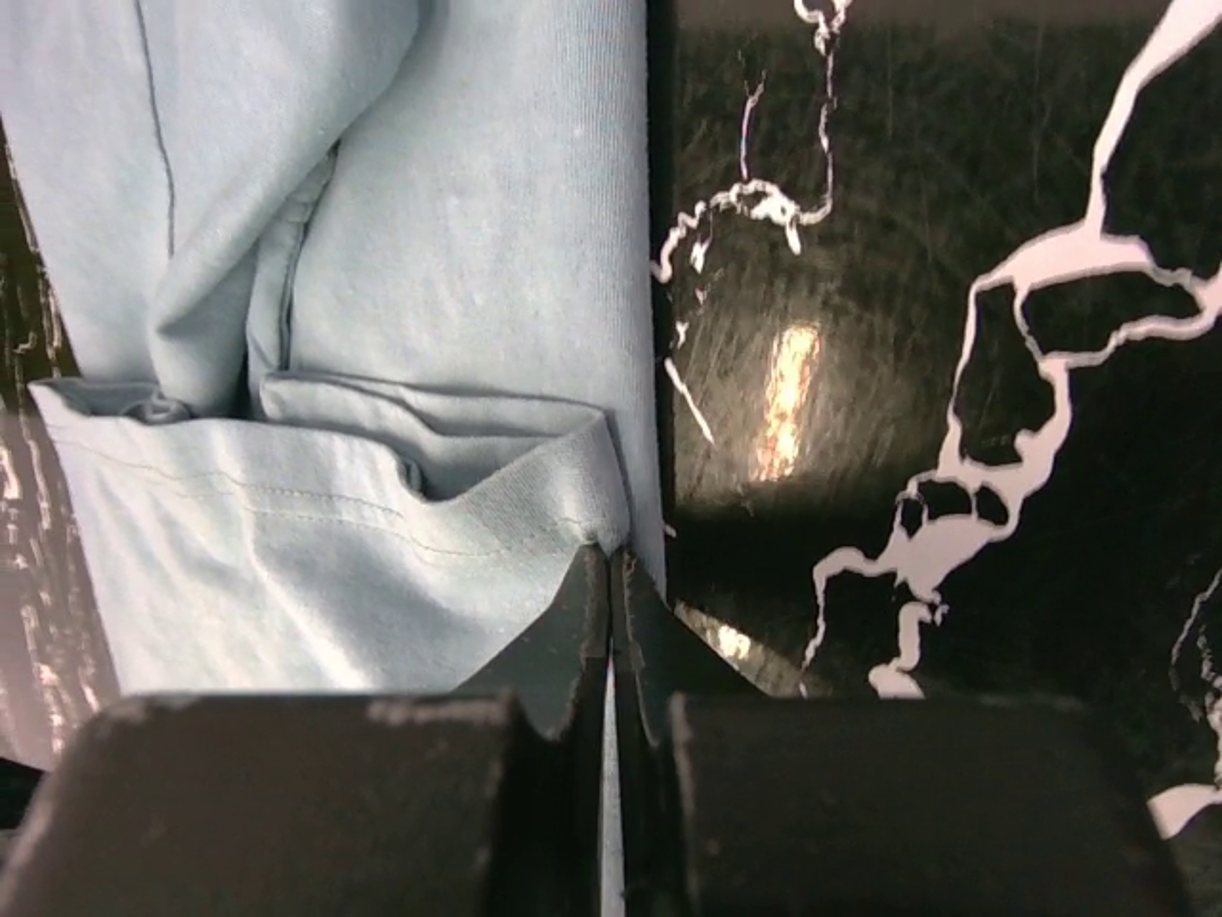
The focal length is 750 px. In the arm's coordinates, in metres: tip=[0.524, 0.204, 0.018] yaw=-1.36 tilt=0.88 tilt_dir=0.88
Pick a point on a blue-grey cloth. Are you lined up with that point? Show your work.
Blue-grey cloth: pixel (340, 230)
Spot straight below the gripper: (620, 559)
Offset right in the picture ≈ -0.077 m
Offset up in the picture ≈ 0.069 m
Picture right, in the arm's axes = (cos(yaw), sin(yaw)) = (cos(-1.36), sin(-1.36)) = (0.209, -0.978)
Picture up, in the arm's axes = (-sin(yaw), cos(yaw)) = (0.978, 0.209)
Move = offset right * picture right + offset up * picture up = -0.077 * (0.209, -0.978) + 0.069 * (0.978, 0.209) = (0.051, 0.090) m
Target = tip + move = (0.524, 0.204) + (0.051, 0.090) = (0.575, 0.294) m
Length of the move = sqrt(0.051^2 + 0.090^2) = 0.103 m
Lined up (within 0.02 m)? 0.103 >= 0.02, so no
